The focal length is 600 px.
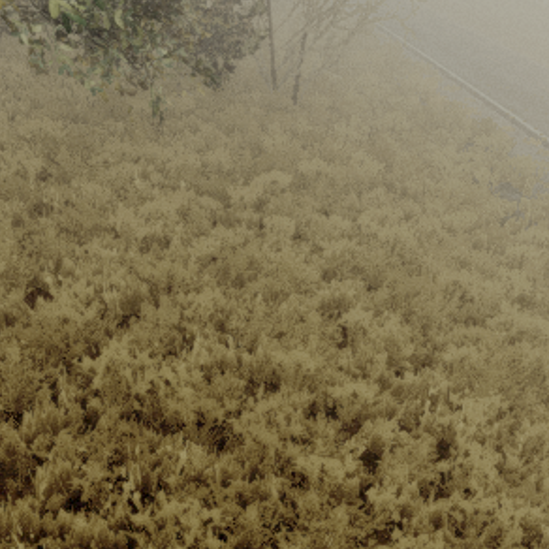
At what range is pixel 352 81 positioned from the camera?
1794cm

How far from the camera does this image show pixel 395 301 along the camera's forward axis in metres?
7.59

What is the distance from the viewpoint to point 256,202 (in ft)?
33.3

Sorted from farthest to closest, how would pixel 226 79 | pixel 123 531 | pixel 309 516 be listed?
1. pixel 226 79
2. pixel 309 516
3. pixel 123 531

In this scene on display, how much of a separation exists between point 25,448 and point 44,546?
0.99 meters

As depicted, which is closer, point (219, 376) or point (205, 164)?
point (219, 376)

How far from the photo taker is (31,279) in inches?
268

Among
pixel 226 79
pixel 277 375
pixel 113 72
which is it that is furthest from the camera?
pixel 226 79

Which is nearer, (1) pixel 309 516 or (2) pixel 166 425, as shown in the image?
(1) pixel 309 516

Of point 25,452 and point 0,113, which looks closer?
point 25,452

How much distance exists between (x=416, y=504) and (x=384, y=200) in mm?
6676

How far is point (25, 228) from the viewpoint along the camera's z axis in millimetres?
8193

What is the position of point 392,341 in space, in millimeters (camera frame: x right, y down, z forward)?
(1343, 785, 6664)

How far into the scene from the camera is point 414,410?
6.12 metres

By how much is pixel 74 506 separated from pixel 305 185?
6.84 meters

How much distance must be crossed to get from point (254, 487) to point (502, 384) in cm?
287

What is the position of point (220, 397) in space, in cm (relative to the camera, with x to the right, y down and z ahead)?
(-50, 122, 576)

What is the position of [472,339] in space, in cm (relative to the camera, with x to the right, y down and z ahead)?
(254, 85, 743)

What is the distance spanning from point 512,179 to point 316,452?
988 cm

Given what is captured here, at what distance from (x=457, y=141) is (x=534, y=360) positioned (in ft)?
29.8

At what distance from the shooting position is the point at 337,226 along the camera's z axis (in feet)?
30.5

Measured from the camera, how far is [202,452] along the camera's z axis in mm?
4986

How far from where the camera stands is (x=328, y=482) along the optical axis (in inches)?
186
